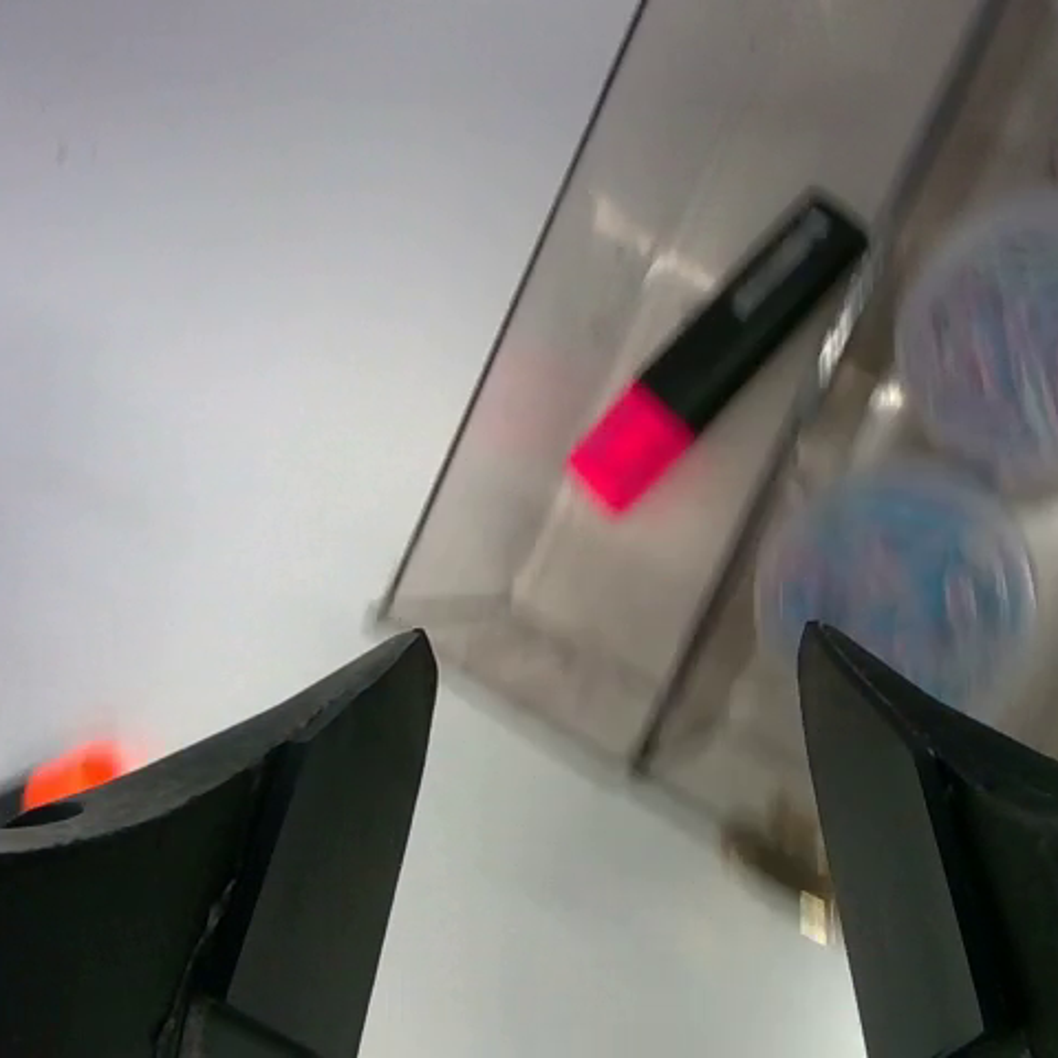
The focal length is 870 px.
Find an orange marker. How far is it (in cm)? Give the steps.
Pixel: (95, 761)
Endpoints: (22, 794), (121, 752)
Size in the image = sqrt((121 - 22)**2 + (794 - 752)**2) = 108 px
Actual size ~ 3.9 cm
Distance from the camera = focal length * actual size / size in the image = 870 * 3.9 / 108 = 31.4 cm
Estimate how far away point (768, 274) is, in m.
0.237
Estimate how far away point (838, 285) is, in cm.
24.3
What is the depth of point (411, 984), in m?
0.283
